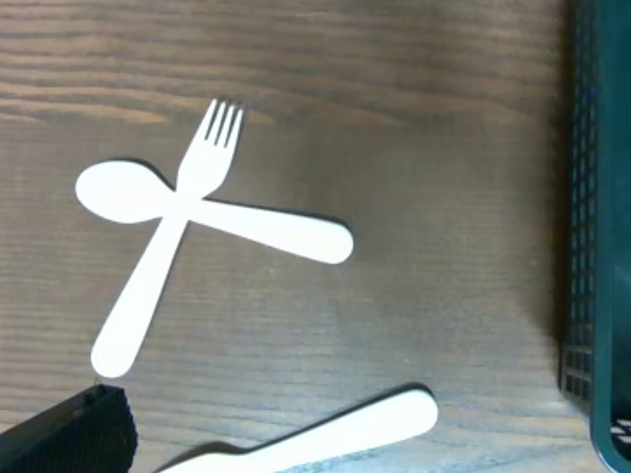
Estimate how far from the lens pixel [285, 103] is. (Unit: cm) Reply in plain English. The depth of pixel [285, 103] is 33.7 cm.
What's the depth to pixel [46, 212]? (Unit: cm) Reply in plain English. Pixel [46, 212] sits 34.1 cm from the camera.
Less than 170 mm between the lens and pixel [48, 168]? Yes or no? No.
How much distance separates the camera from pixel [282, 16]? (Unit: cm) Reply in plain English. In camera coordinates, pixel [282, 16] has a depth of 34.7 cm.
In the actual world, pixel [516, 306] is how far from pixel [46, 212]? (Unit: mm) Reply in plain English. Pixel [516, 306] and pixel [46, 212] are 270 mm apart.
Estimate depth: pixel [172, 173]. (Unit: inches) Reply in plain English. The estimated depth of pixel [172, 173] from the camera is 13.3 in.
